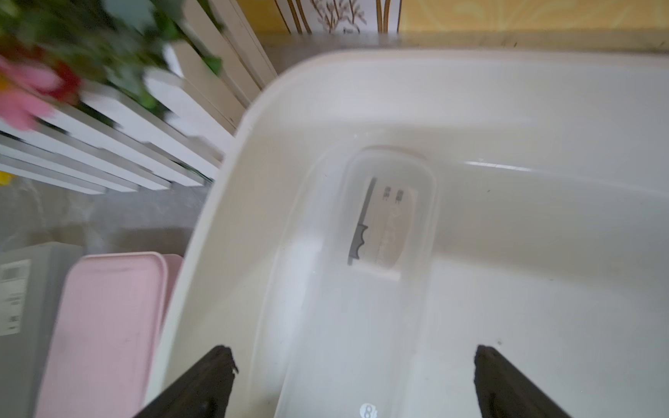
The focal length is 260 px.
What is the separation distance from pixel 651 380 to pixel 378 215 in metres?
0.191

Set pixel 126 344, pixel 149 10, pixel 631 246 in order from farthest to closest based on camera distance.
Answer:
pixel 126 344
pixel 631 246
pixel 149 10

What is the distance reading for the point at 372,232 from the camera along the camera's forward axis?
0.190m

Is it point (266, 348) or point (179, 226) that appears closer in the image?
point (266, 348)

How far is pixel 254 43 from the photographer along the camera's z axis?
191 mm

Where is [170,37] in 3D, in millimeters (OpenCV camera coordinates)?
(-76, -75, 126)

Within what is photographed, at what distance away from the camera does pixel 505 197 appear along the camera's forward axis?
188 mm

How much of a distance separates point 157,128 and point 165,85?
0.044 meters

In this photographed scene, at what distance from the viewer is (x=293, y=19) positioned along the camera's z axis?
0.276m

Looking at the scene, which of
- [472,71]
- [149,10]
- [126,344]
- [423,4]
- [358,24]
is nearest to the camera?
[149,10]

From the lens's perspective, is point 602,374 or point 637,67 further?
point 602,374

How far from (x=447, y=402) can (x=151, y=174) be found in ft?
0.950

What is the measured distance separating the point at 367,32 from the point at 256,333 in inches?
11.11

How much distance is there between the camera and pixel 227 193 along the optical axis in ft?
0.511

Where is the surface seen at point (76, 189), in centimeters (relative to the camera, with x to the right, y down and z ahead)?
(-24.8, -1.7, 26.3)

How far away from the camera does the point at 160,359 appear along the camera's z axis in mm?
133

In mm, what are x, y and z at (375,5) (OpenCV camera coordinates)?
(40, -180, 247)

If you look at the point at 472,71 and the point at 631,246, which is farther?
the point at 631,246

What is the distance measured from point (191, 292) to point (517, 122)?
0.718 feet

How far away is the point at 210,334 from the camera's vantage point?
0.154 m

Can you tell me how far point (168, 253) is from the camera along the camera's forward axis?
24.1cm

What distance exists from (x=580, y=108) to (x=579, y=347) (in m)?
0.140

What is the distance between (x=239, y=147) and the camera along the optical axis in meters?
0.158
